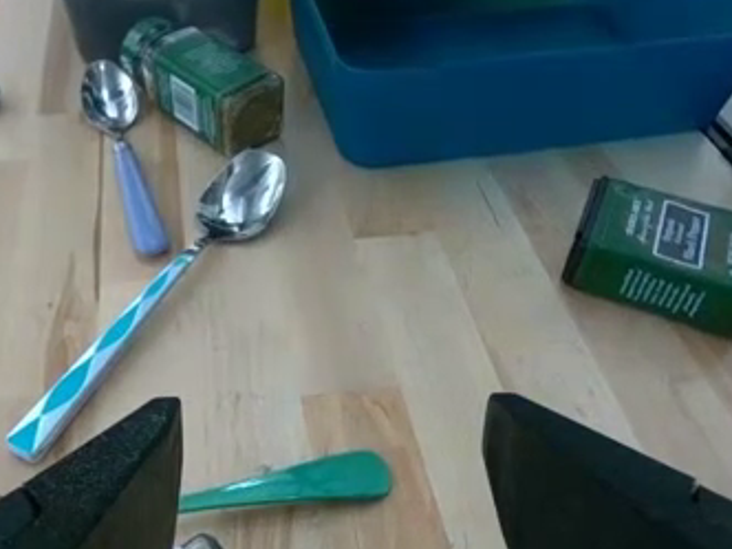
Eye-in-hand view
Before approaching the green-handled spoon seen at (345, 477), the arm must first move 1.8 centimeters to the right and 10.2 centimeters down.
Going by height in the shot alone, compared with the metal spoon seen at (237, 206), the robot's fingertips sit lower.
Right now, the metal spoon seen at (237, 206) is 26.9 centimeters from the gripper tips.
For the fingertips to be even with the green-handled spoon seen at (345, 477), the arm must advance 13.8 centimeters.
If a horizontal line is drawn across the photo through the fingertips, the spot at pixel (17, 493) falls below it.
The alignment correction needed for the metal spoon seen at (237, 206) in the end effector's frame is 2.9 centimeters to the left and 2.5 centimeters down.
